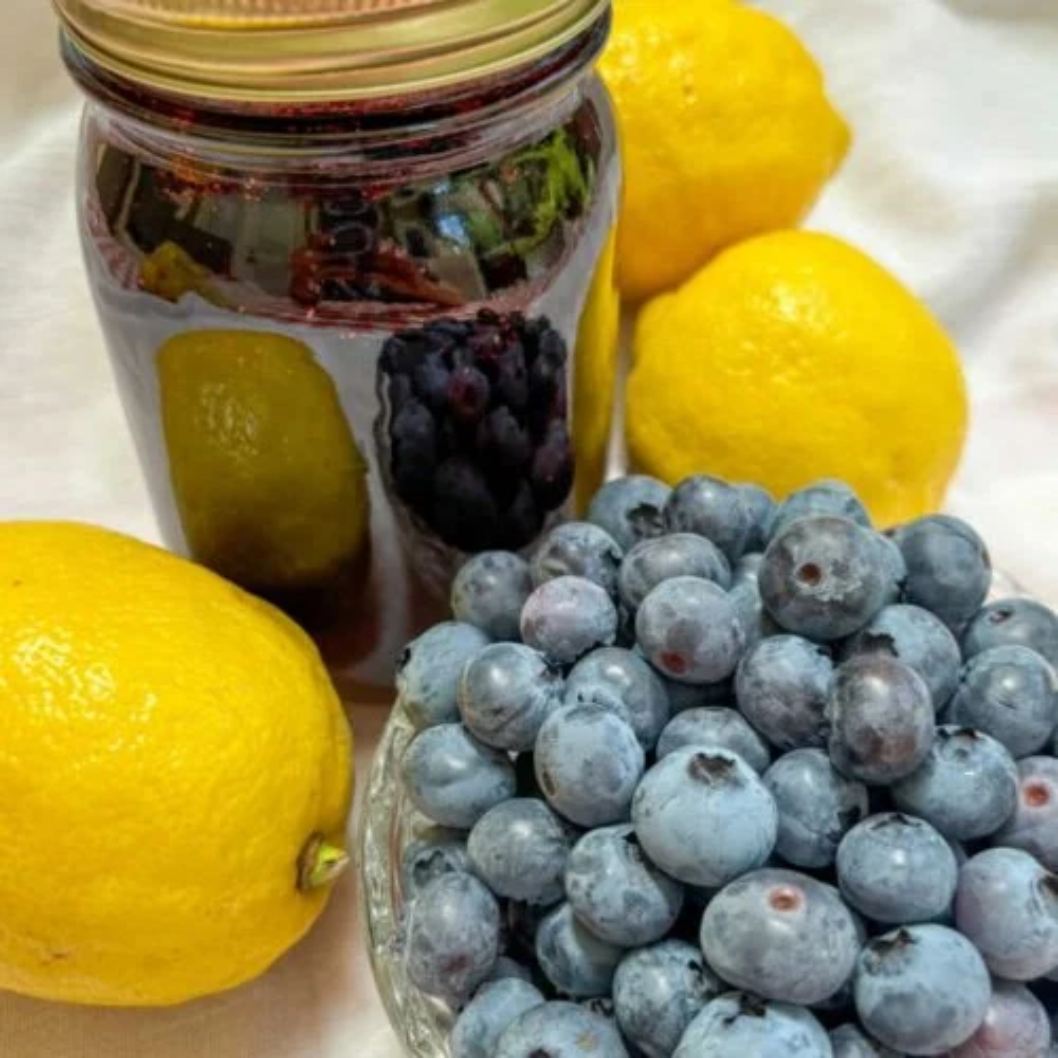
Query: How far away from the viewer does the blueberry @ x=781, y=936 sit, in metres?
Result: 0.271m
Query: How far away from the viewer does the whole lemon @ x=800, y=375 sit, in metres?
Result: 0.367m
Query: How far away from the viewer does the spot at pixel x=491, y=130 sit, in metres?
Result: 0.320m
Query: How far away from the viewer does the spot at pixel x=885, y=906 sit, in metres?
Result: 0.276m
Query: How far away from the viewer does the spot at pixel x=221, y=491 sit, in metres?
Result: 0.349m
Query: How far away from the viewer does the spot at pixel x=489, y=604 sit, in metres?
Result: 0.316m
